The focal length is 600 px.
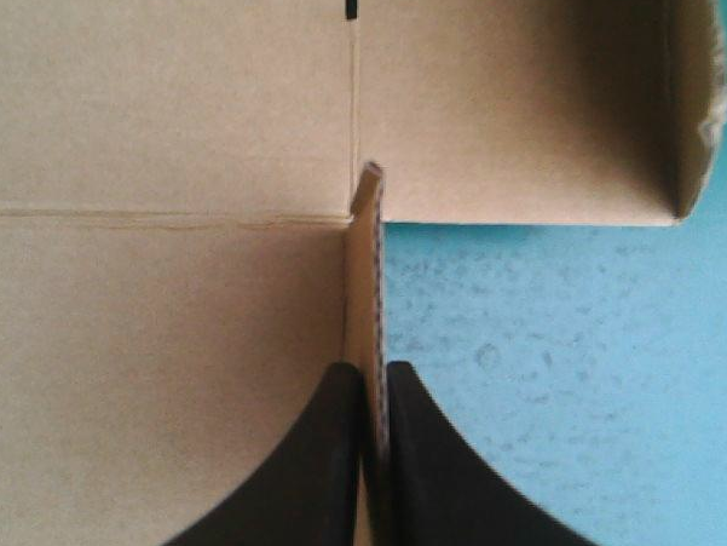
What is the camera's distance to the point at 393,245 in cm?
20.6

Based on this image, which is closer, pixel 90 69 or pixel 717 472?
pixel 90 69

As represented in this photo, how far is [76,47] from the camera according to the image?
0.178 metres

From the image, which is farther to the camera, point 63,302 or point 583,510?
point 583,510

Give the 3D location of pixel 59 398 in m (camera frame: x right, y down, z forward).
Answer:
(-0.088, 0.036, 0.175)

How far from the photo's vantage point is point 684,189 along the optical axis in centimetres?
21.6

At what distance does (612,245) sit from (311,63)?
131 mm

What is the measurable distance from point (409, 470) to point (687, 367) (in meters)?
0.197

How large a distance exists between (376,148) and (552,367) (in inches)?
4.03

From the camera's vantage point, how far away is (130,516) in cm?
17.8

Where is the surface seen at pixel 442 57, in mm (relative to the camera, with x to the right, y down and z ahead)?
(27, -75, 207)

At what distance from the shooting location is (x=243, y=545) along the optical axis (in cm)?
6.4

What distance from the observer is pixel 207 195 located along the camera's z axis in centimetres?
18.7

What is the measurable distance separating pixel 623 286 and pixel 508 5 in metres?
0.113

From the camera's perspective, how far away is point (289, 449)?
8.7cm

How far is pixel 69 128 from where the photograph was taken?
0.177m

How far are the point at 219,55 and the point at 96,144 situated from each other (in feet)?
0.155

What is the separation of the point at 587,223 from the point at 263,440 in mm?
135

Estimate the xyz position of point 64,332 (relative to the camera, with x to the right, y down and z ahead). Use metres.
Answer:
(-0.087, 0.017, 0.176)

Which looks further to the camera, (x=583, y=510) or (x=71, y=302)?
(x=583, y=510)

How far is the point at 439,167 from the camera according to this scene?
0.205 metres
